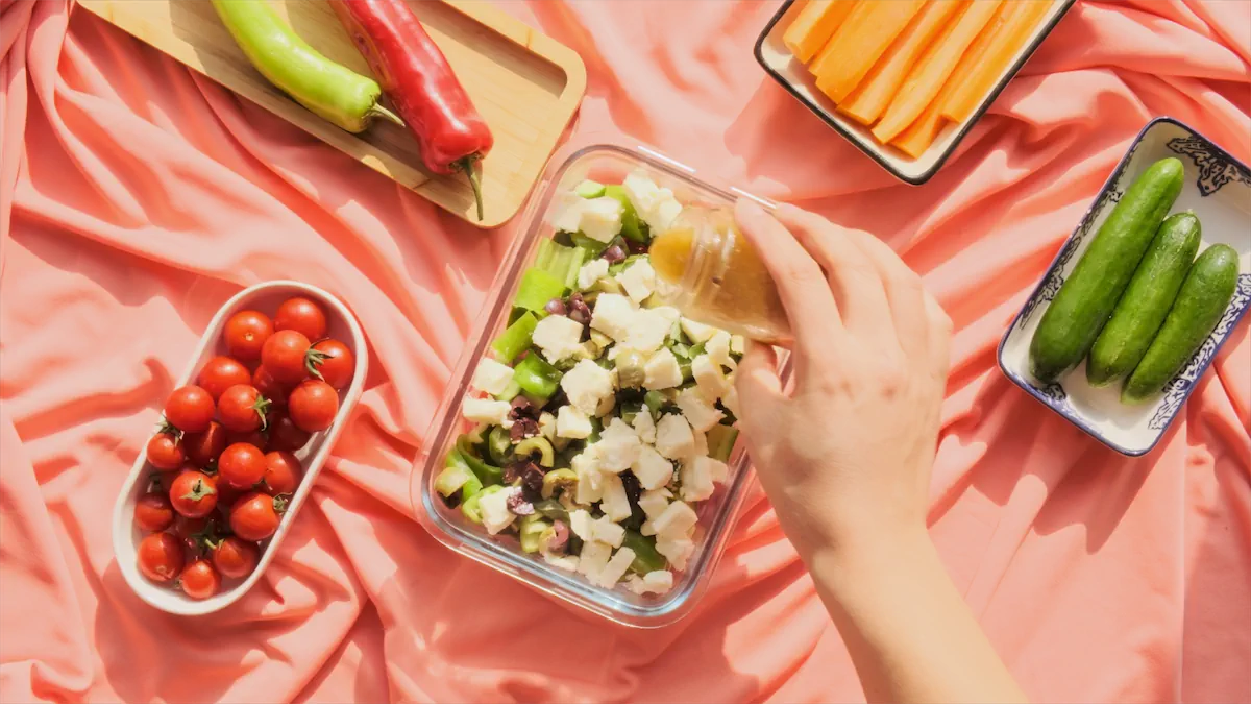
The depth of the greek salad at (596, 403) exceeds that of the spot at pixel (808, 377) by 11.9cm.
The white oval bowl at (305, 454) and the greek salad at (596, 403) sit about 17.0cm from each other.
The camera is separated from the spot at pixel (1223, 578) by 73.9cm.
